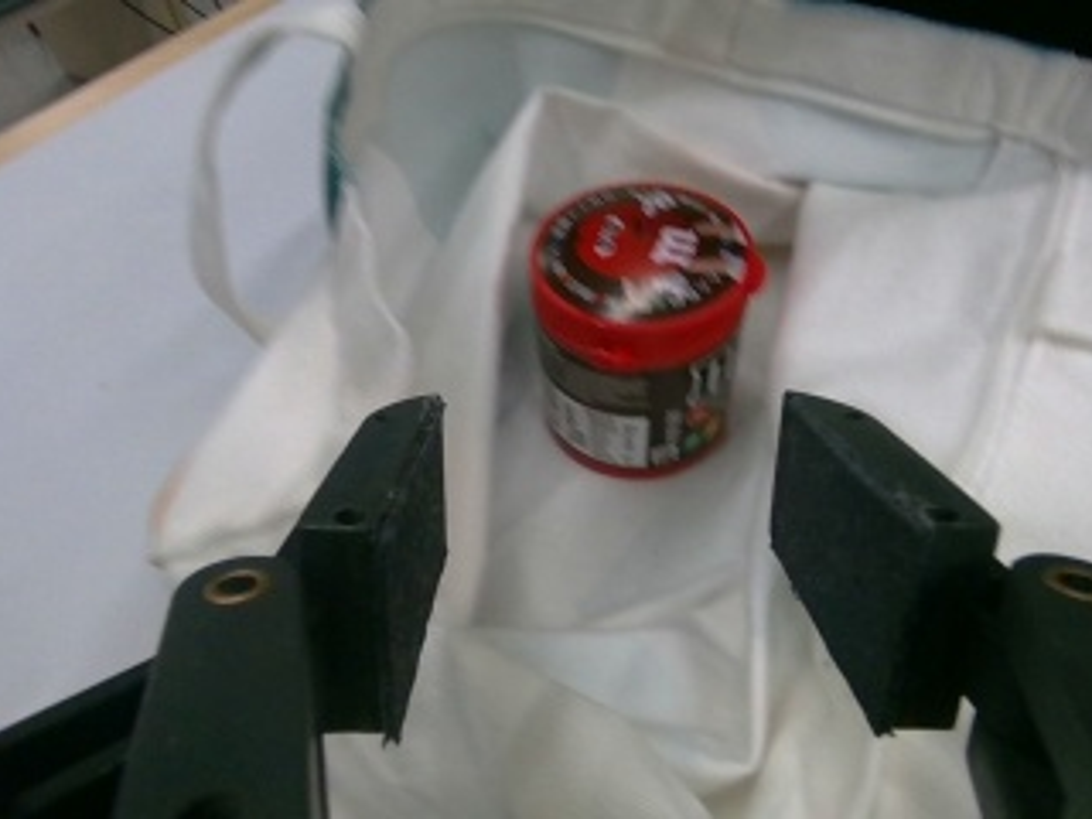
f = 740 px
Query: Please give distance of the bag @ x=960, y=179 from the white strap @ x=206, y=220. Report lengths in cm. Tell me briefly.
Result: Going straight from the bag @ x=960, y=179 to the white strap @ x=206, y=220 covers 31.9 centimeters.
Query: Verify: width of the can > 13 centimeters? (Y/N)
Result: N
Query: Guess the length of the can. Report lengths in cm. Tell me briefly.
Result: Judging from the image, the can is about 9.2 centimeters long.
